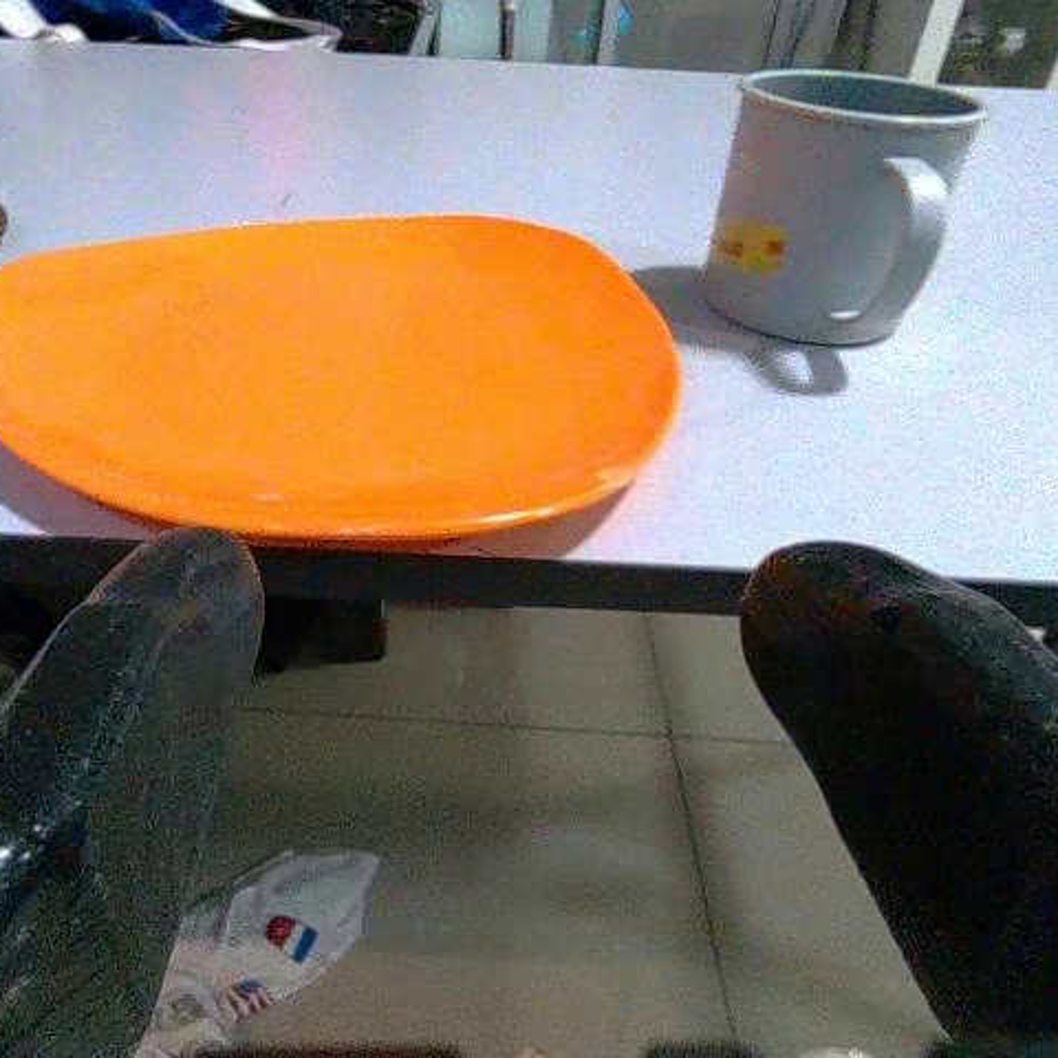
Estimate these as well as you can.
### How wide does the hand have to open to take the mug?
about 7.7cm

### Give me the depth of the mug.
about 29.3cm

